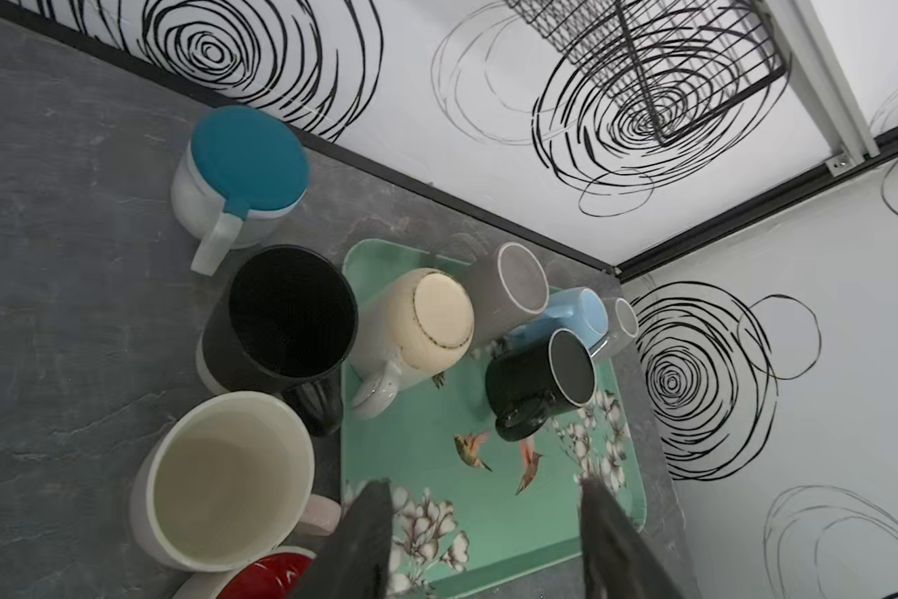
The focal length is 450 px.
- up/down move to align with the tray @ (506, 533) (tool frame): Down 14.5 inches.
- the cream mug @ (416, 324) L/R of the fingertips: Left.
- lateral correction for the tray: Right.
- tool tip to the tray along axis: 8.9 inches.
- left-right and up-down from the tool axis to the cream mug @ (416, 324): Left 2.1 inches, down 5.3 inches.
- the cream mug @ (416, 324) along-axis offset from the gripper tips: 9.5 inches.
